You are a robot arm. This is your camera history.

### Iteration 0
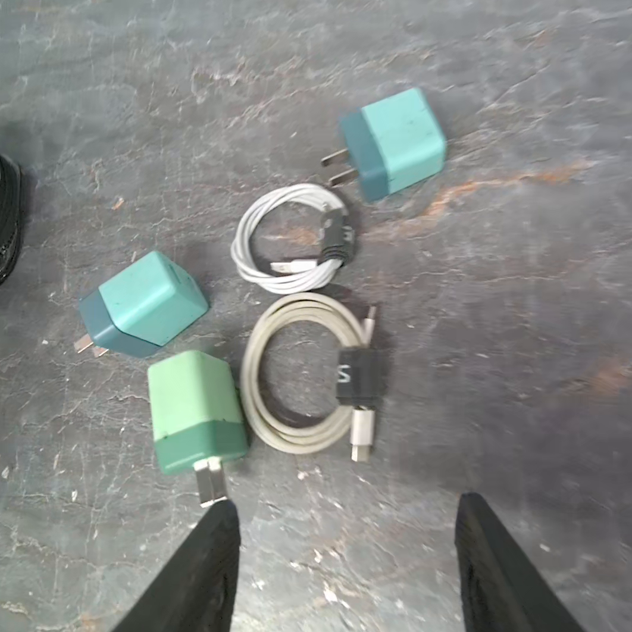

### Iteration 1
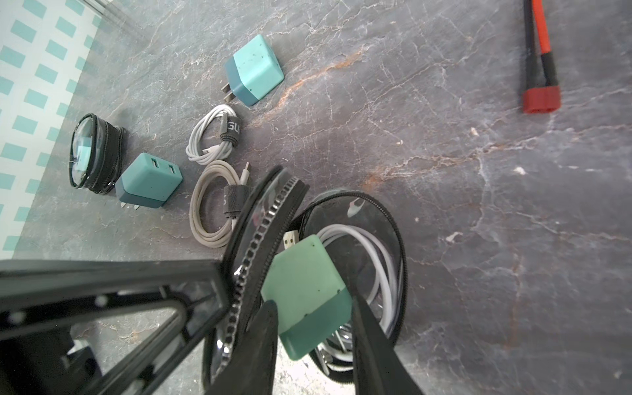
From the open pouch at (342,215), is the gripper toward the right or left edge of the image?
left
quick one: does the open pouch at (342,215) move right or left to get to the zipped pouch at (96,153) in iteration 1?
left
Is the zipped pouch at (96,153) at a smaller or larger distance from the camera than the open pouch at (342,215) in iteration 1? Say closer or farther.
farther
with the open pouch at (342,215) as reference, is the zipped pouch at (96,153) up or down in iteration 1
up
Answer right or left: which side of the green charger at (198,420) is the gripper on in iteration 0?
right
